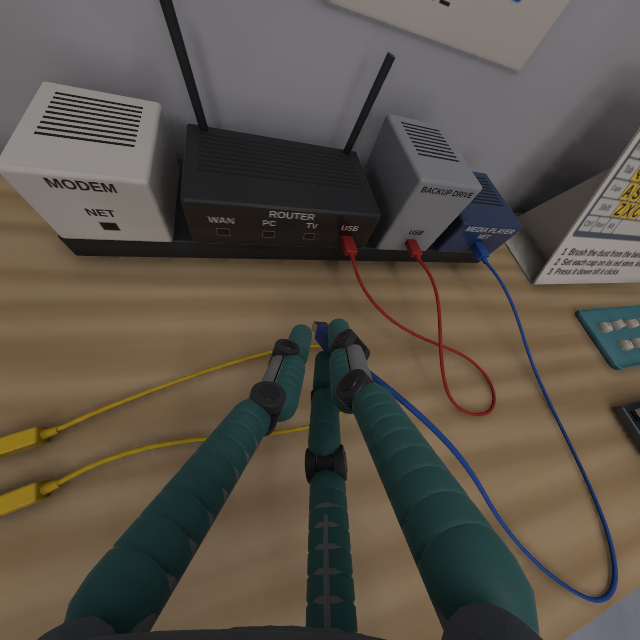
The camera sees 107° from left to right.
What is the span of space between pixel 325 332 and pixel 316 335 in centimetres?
1.2

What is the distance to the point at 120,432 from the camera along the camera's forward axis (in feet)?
0.681

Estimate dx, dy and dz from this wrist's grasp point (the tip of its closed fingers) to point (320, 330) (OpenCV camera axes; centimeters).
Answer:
(-0.1, -1.1, 1.7)

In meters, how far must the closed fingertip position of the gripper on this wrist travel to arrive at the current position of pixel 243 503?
0.163

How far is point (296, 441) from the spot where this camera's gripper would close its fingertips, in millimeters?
129

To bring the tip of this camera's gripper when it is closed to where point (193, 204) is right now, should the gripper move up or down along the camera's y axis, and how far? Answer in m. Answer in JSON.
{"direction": "up", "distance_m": 0.132}

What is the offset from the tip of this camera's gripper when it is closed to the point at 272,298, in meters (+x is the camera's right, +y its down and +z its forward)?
(-0.062, -0.047, 0.137)

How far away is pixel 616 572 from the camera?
0.834 feet

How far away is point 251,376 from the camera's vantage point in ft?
0.837

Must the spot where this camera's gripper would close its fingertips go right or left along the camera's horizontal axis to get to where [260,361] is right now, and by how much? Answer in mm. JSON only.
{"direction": "left", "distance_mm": 68}

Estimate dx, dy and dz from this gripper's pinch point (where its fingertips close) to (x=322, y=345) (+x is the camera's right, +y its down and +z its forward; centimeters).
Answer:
(0.1, 0.0, 1.2)

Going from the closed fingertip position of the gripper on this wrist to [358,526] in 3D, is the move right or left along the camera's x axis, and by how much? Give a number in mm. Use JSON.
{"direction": "right", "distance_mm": 35}

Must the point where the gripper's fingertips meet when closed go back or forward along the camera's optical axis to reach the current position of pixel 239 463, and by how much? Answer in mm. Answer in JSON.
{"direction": "back", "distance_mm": 95}

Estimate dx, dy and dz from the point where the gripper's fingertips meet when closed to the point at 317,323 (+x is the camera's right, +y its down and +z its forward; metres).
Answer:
(-0.003, -0.017, 0.031)

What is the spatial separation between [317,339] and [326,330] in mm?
11

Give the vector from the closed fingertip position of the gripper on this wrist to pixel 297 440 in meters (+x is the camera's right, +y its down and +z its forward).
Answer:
(-0.024, 0.103, 0.073)

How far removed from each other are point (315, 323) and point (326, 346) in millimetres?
30

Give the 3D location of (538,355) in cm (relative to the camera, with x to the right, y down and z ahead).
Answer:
(35.0, 5.7, 37.6)

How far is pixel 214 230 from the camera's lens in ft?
0.857

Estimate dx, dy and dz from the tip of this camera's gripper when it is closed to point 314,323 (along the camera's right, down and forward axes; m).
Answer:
(-0.006, -0.017, 0.031)
